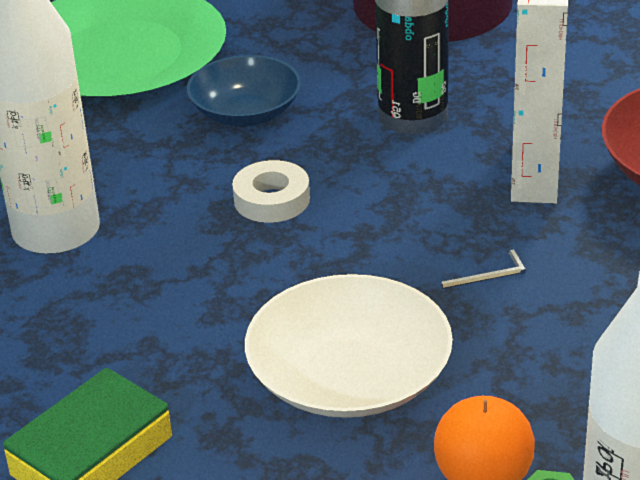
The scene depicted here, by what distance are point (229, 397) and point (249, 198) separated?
229mm

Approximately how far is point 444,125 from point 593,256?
0.758ft

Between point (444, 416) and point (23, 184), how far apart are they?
42.5cm

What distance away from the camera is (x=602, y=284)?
1309 mm

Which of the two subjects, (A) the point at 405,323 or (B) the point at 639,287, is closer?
(B) the point at 639,287

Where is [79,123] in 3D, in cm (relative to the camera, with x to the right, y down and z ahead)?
(-19.6, -9.5, 132.8)

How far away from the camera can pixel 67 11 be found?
5.503 feet

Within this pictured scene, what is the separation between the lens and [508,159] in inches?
57.28

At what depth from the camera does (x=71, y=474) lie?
3.671ft

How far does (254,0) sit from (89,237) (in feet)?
1.398

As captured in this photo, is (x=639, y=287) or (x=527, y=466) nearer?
(x=639, y=287)

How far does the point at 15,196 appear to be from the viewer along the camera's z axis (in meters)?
1.347

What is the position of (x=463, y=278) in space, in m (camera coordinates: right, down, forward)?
(0.116, 0.031, 1.315)

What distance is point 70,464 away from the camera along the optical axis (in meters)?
1.127

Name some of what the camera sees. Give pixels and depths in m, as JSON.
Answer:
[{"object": "hex key", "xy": [488, 275], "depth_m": 1.317}, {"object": "plate", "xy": [139, 42], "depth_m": 1.640}]

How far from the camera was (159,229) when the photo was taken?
54.90 inches

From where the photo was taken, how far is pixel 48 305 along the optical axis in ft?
4.327

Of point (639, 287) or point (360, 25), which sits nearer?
point (639, 287)
